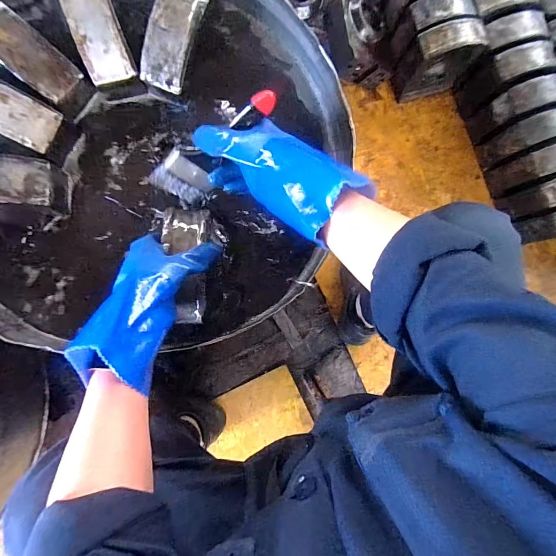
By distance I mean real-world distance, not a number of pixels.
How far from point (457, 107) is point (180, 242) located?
0.832m

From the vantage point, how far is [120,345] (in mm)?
323

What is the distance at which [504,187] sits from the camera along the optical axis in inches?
31.85

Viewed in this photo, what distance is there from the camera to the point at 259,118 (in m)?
0.387

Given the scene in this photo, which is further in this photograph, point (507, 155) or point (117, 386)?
point (507, 155)

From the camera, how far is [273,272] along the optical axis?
52.4 cm

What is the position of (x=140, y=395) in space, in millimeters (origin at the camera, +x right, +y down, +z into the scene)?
(-139, 120, 353)

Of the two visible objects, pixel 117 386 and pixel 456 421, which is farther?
pixel 117 386

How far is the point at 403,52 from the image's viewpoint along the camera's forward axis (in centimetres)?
78.8

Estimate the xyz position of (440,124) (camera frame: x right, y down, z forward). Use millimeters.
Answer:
(431, -406, 868)

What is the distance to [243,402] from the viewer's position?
2.609 feet

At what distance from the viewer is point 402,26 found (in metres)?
0.767

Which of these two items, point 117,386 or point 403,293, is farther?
point 117,386

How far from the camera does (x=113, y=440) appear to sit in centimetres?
31.6

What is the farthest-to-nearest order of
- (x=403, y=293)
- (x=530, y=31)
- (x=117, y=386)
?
(x=530, y=31) > (x=117, y=386) > (x=403, y=293)

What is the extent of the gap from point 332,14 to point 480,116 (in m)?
0.437

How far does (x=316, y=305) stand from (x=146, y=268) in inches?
19.56

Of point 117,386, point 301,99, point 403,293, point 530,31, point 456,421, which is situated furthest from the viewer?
point 530,31

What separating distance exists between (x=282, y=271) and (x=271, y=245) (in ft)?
0.144

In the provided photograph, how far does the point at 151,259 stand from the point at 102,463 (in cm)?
21.1

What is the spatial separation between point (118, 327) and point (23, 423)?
0.365 m

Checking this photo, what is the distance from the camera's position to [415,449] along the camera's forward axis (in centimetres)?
21.3

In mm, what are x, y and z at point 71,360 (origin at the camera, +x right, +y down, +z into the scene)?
(-186, 74, 317)
